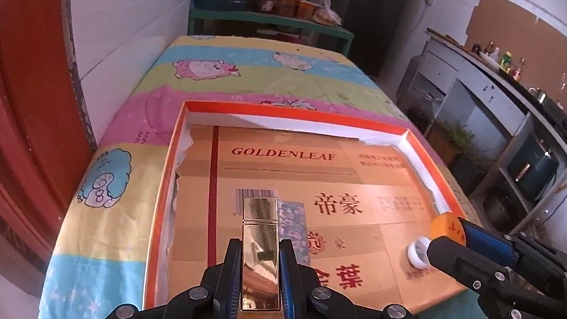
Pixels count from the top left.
Prompt: What's the z-distance of the gold lighter from the camera? (in cm)
Response: 11.6

Prompt: The gold lighter less wide than 3 cm?
Response: yes

